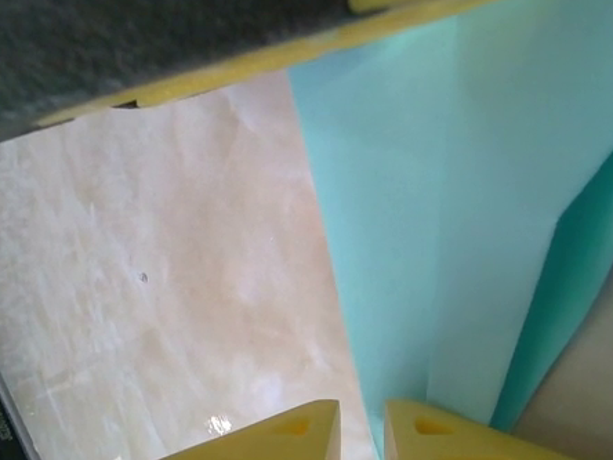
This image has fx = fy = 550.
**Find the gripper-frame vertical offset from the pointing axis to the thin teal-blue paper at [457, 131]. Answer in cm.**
up 4.8

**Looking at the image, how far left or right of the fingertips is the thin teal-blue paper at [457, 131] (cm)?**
right 1.5

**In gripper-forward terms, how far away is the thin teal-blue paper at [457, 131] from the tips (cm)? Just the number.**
1.4

